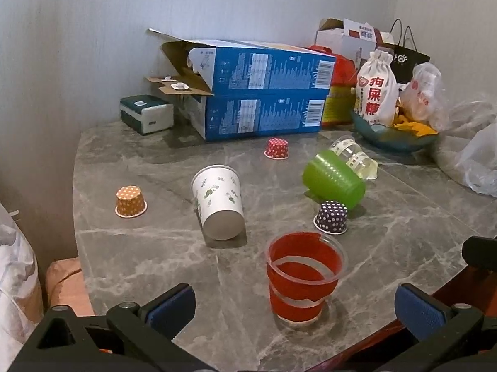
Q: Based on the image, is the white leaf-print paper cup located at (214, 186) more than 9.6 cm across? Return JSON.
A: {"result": false}
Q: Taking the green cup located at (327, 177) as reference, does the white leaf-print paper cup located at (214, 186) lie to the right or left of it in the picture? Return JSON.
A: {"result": "left"}
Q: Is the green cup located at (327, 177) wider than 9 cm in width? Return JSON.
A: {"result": false}
